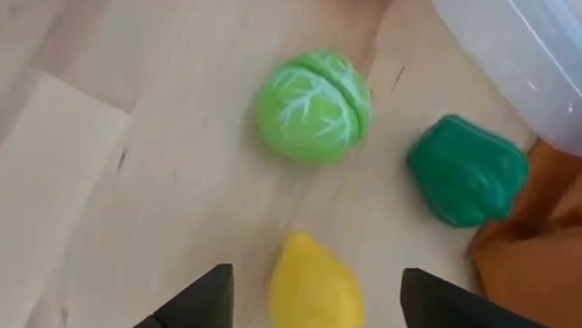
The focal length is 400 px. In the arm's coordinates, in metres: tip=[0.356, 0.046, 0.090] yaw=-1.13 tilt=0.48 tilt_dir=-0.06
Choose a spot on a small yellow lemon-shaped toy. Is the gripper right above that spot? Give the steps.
Small yellow lemon-shaped toy: at (316, 300)
Going straight down, the gripper lands at: (254, 264)
Error right in the picture ≈ 0.019 m
Error up in the picture ≈ -0.013 m
Picture right, in the arm's axes = (cos(yaw), sin(yaw)) = (cos(-1.13), sin(-1.13)) = (0.427, -0.904)
Picture up, in the arm's axes = (-sin(yaw), cos(yaw)) = (0.904, 0.427)
Move = error right · picture right + error up · picture up = 0.019 · (0.427, -0.904) + (-0.013) · (0.904, 0.427) = (-0.004, -0.023) m
Goal = tip + move = (0.356, 0.046) + (-0.004, -0.023) = (0.352, 0.023) m
Distance to move = √((-0.004)² + (-0.023)²) = 0.023 m
Lined up (within 0.02 m)? 0.023 ≥ 0.02, so no
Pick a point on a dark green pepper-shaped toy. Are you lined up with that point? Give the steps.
Dark green pepper-shaped toy: at (466, 170)
Going straight down, the gripper lands at: (254, 264)
Error right in the picture ≈ 0.094 m
Error up in the picture ≈ 0.044 m
Picture right, in the arm's axes = (cos(yaw), sin(yaw)) = (cos(-1.13), sin(-1.13)) = (0.427, -0.904)
Picture up, in the arm's axes = (-sin(yaw), cos(yaw)) = (0.904, 0.427)
Move = error right · picture right + error up · picture up = 0.094 · (0.427, -0.904) + 0.044 · (0.904, 0.427) = (0.080, -0.066) m
Goal = tip + move = (0.356, 0.046) + (0.080, -0.066) = (0.436, -0.020) m
Distance to move = √(0.080² + (-0.066)²) = 0.104 m
Lined up (within 0.02 m)? 0.104 ≥ 0.02, so no
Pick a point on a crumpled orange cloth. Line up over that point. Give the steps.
Crumpled orange cloth: at (574, 280)
Going straight down, the gripper lands at: (254, 264)
Error right in the picture ≈ 0.148 m
Error up in the picture ≈ -0.008 m
Picture right, in the arm's axes = (cos(yaw), sin(yaw)) = (cos(-1.13), sin(-1.13)) = (0.427, -0.904)
Picture up, in the arm's axes = (-sin(yaw), cos(yaw)) = (0.904, 0.427)
Move = error right · picture right + error up · picture up = 0.148 · (0.427, -0.904) + (-0.008) · (0.904, 0.427) = (0.056, -0.137) m
Goal = tip + move = (0.356, 0.046) + (0.056, -0.137) = (0.412, -0.091) m
Distance to move = √(0.056² + (-0.137)²) = 0.148 m
Lined up before the move (within 0.02 m)? 0.148 ≥ 0.02, so no
